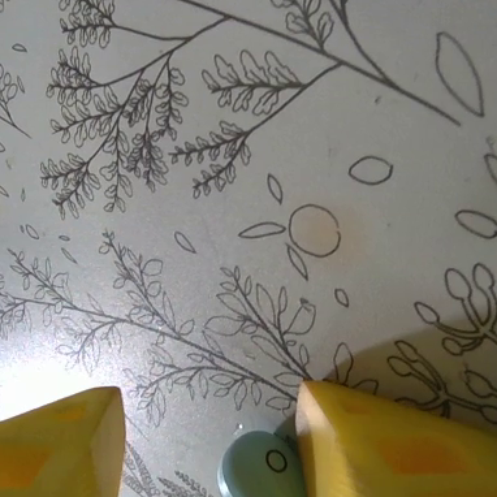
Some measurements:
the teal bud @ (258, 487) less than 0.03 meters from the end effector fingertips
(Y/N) Y
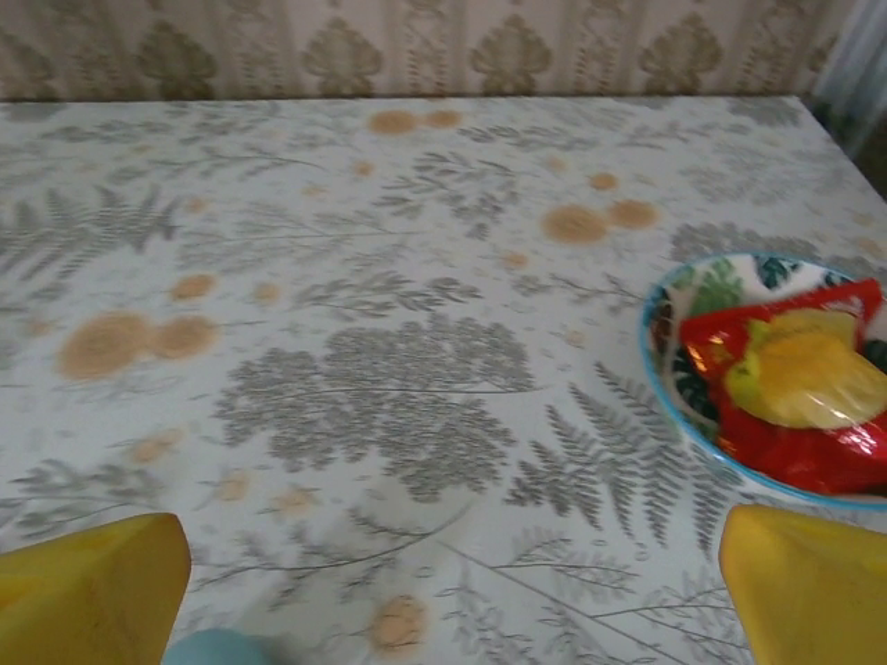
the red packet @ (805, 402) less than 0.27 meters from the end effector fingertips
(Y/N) Y
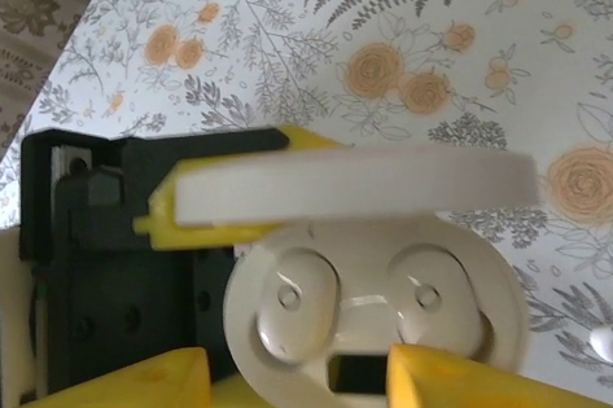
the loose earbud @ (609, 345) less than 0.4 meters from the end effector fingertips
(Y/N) Y
